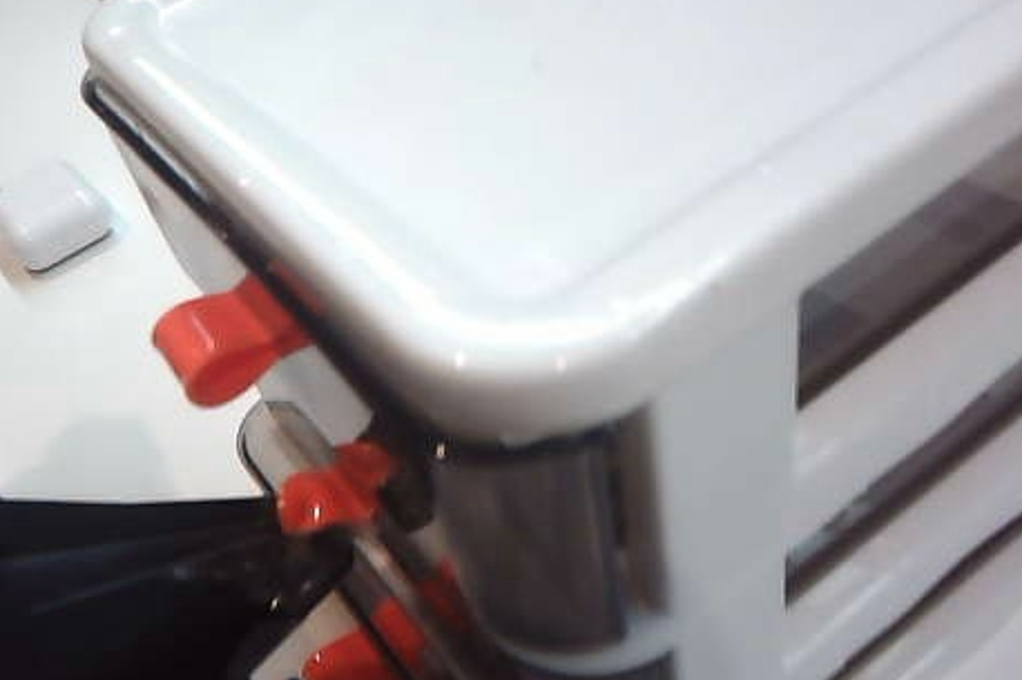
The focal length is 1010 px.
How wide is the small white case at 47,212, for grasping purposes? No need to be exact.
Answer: 0.04 m
